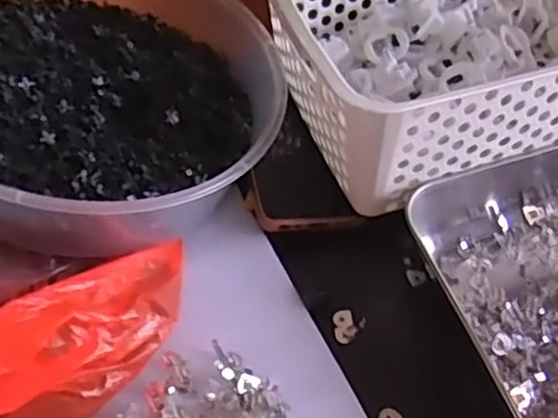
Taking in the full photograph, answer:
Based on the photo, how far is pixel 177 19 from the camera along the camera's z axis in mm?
520

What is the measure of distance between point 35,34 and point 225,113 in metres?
0.130

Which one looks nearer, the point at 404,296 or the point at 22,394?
the point at 22,394

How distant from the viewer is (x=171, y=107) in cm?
45.1

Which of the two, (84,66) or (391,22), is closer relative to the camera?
(84,66)

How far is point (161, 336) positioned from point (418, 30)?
0.962 ft

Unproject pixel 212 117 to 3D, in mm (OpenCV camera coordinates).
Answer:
(-42, -59, 456)

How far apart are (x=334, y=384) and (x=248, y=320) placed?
0.067 metres

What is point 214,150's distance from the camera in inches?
16.90

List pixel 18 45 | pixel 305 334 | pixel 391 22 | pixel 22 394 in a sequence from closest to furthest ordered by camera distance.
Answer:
1. pixel 22 394
2. pixel 305 334
3. pixel 18 45
4. pixel 391 22

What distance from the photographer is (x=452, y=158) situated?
409 mm

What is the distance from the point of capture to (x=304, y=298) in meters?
0.416

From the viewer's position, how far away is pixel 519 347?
0.379 meters

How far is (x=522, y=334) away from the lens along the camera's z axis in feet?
1.262

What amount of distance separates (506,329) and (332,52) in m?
0.250

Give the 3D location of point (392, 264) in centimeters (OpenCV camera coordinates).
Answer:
(7.4, 3.7, 43.5)

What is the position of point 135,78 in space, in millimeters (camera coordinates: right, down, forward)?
(-94, -85, 468)

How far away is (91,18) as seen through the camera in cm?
49.9

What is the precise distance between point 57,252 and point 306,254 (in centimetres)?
15.3

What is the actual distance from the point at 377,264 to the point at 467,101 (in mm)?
122

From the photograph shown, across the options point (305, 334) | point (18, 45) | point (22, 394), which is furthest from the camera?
point (18, 45)

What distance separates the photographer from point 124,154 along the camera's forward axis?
0.404 m

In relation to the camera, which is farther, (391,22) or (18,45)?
(391,22)
